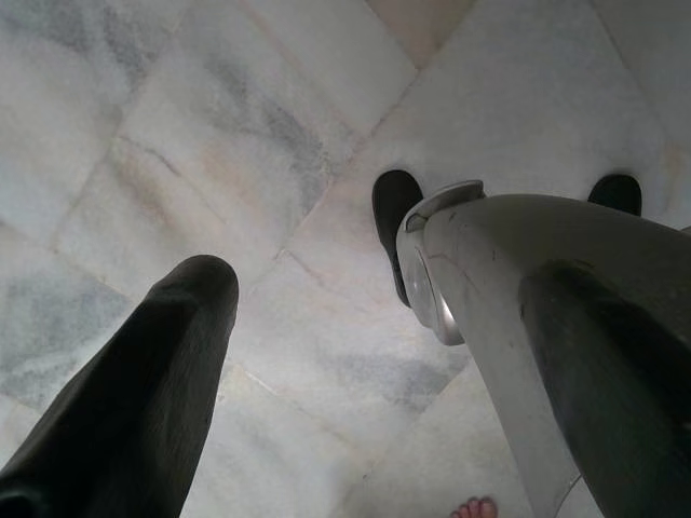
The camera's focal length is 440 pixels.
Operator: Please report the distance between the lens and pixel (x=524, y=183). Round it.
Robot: 57 cm or so.
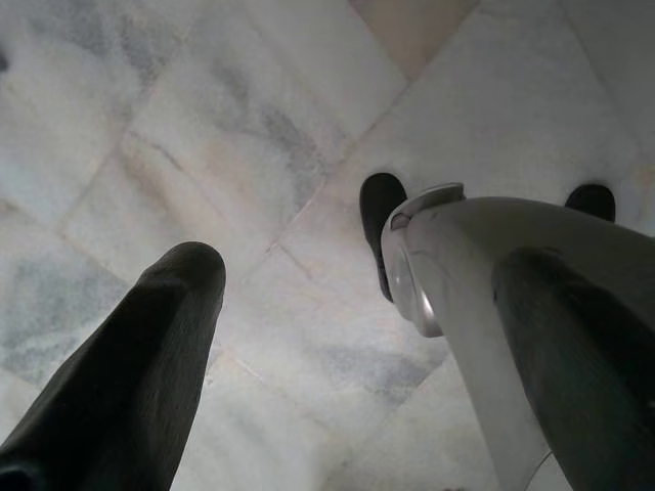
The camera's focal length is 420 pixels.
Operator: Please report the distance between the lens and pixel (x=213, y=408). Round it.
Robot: 65 cm or so.
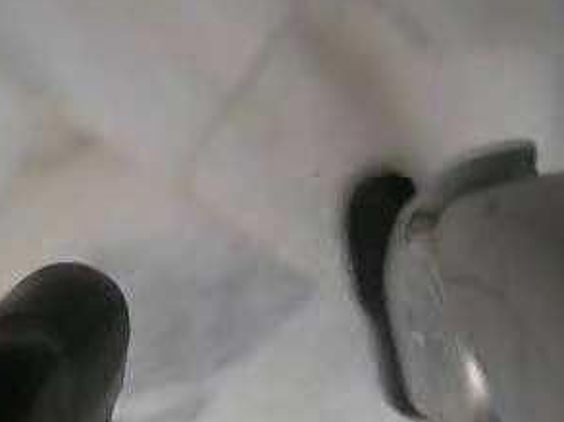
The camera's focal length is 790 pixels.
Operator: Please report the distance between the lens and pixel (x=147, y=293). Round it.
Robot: 61 cm or so.
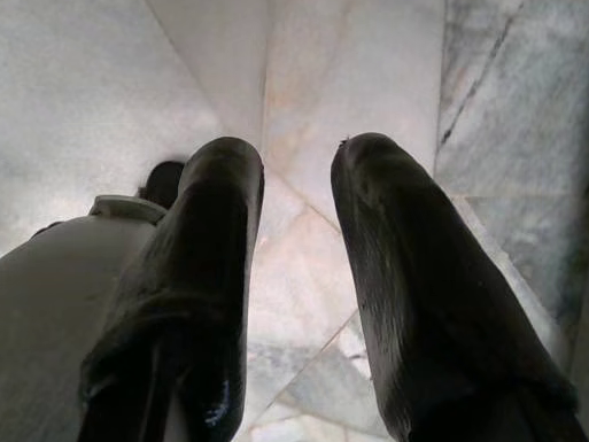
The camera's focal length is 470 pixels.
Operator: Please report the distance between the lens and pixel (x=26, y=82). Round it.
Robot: 56 cm or so.
